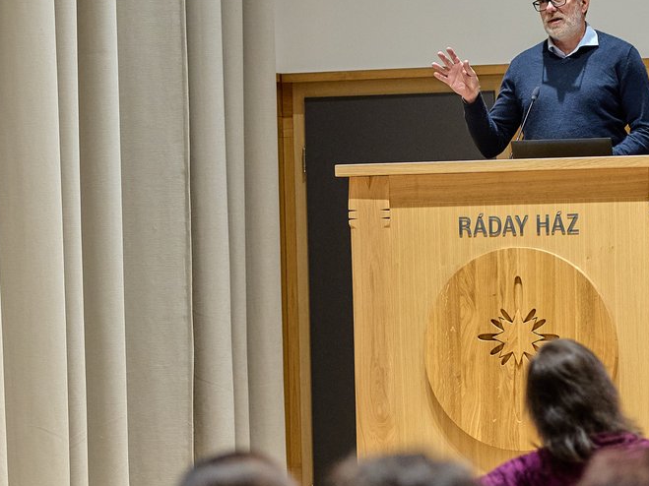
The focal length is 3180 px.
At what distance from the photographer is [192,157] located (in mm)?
14108

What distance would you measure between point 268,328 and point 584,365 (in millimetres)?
8567

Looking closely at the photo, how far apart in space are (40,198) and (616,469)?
7.76 meters

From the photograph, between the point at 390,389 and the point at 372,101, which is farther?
the point at 372,101

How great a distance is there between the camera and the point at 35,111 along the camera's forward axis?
1178 cm

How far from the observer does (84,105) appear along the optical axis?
42.2ft

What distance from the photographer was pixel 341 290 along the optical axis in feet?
52.1

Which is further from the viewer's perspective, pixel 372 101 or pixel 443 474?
pixel 372 101

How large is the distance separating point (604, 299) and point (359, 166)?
2.84 feet

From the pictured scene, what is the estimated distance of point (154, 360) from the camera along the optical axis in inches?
529

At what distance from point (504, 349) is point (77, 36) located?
3.93 metres

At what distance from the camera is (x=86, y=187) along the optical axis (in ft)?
42.2

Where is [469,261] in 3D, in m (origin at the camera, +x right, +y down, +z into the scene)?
(0.43, 0.05, 9.38)

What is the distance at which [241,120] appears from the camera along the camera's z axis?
1483 cm

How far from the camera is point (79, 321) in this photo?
12337 mm

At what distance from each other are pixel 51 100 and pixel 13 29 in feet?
1.03

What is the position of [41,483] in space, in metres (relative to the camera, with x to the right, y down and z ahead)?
(-1.05, 0.89, 11.81)

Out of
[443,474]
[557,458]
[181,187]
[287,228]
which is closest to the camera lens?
[443,474]

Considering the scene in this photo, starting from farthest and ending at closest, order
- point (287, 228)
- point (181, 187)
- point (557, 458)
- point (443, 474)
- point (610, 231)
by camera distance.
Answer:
point (287, 228) → point (181, 187) → point (610, 231) → point (557, 458) → point (443, 474)

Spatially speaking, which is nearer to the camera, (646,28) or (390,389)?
(390,389)

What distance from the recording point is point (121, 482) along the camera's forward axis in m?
12.8

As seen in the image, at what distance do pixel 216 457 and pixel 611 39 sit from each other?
256 inches

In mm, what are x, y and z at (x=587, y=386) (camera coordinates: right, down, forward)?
(546, 298, 6608)
